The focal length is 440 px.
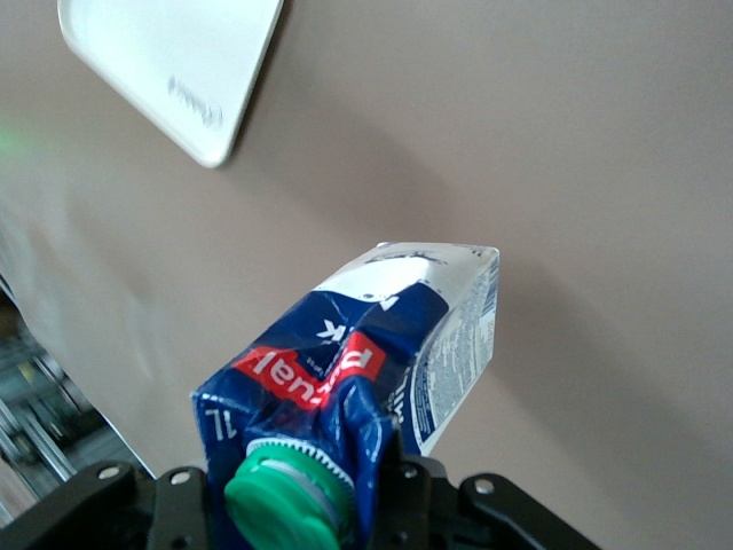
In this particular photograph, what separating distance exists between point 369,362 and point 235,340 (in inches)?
18.77

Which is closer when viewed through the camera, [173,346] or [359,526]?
[359,526]

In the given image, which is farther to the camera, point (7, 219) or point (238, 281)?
point (7, 219)

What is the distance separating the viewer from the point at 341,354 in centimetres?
13.6

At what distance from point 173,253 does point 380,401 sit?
532 mm

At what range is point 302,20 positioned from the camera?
1.279 feet

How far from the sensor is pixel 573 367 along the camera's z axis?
364 millimetres

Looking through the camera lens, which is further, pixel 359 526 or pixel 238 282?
pixel 238 282

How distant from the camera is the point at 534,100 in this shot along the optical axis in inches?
12.58

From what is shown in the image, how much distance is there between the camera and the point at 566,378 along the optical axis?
370 millimetres

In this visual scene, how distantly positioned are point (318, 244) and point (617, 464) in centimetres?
33.5

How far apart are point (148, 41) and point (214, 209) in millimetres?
195

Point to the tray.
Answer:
(160, 69)

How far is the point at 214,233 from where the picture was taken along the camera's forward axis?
0.53 m

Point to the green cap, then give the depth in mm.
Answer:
(286, 499), 105 mm

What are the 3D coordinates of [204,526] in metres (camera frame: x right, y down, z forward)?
(-0.034, 0.051, 0.090)

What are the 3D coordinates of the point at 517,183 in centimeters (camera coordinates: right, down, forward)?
(11.4, -7.2, 34.3)

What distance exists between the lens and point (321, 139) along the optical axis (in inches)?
16.44

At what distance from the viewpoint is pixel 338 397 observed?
4.74 inches
